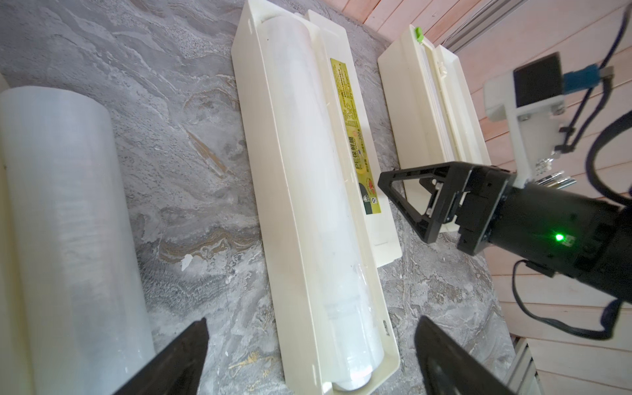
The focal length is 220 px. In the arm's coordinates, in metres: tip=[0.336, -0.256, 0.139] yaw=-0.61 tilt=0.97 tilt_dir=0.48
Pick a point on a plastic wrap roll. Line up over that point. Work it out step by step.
Plastic wrap roll: at (352, 354)
Going straight down, the gripper lands at: (230, 308)
Error right in the image: about 0.077 m
Error up in the image: about -0.029 m
Image right, in the arm's axes = (cos(yaw), sin(yaw)) = (cos(-0.61), sin(-0.61)) = (0.820, -0.573)
Image up, in the arm's axes = (-sin(yaw), cos(yaw)) = (0.573, 0.820)
Move = error right * image right + error up * image up = 0.077 * (0.820, -0.573) + (-0.029) * (0.573, 0.820) = (0.047, -0.068) m
Goal = tip + move = (0.336, -0.256) + (0.047, -0.068) = (0.383, -0.324) m
Length of the move = sqrt(0.047^2 + (-0.068)^2) = 0.083 m
Already lined up (within 0.02 m)? 0.083 >= 0.02, so no
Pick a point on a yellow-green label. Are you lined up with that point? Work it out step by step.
Yellow-green label: at (345, 95)
Going straight down, the gripper lands at: (230, 308)
Error right in the image: about 0.108 m
Error up in the image: about 0.239 m
Image right, in the arm's axes = (cos(yaw), sin(yaw)) = (cos(-0.61), sin(-0.61)) = (0.820, -0.573)
Image up, in the arm's axes = (-sin(yaw), cos(yaw)) = (0.573, 0.820)
Move = error right * image right + error up * image up = 0.108 * (0.820, -0.573) + 0.239 * (0.573, 0.820) = (0.226, 0.134) m
Goal = tip + move = (0.336, -0.256) + (0.226, 0.134) = (0.562, -0.122) m
Length of the move = sqrt(0.226^2 + 0.134^2) = 0.263 m
Lined up (within 0.02 m)? 0.263 >= 0.02, so no
